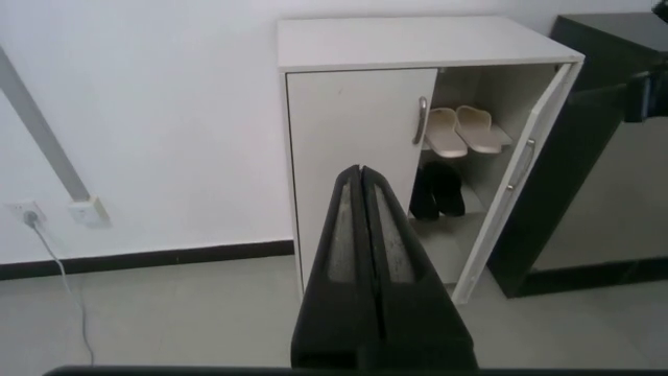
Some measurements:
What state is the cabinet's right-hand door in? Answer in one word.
Open
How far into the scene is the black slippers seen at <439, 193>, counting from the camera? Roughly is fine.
969 mm
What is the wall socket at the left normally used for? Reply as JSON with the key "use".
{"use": "supplying electricity to plugged-in devices"}
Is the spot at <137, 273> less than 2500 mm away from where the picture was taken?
yes
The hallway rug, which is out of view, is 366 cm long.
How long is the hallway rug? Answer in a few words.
366 cm long
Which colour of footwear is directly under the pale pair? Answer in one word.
Black
